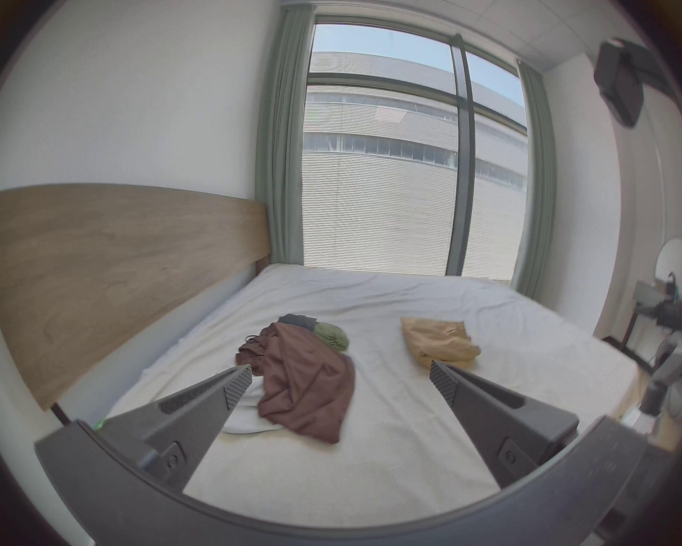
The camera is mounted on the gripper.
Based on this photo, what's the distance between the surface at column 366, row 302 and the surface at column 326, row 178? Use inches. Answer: 41.5
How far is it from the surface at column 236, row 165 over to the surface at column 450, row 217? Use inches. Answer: 68.0
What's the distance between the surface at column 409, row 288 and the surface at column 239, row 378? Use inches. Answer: 46.7
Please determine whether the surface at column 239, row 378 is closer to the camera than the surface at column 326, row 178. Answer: Yes.
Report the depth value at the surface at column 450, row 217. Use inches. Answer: 61.2
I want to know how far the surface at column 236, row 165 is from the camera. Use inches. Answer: 37.4
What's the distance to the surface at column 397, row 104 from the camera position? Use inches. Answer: 50.0
